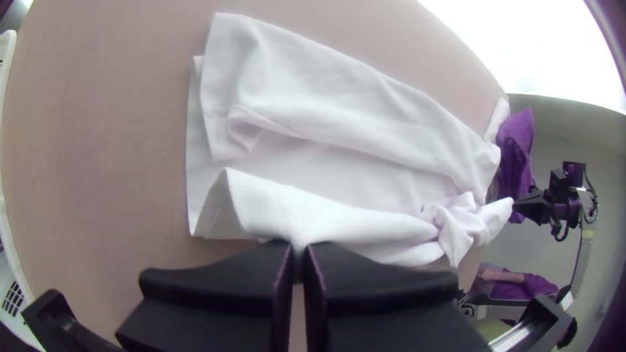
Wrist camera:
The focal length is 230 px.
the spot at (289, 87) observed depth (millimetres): 191
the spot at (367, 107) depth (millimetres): 234
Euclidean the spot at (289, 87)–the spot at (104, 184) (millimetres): 200
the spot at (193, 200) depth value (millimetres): 194
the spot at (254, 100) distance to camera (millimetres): 167
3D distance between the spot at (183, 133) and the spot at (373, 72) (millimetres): 212
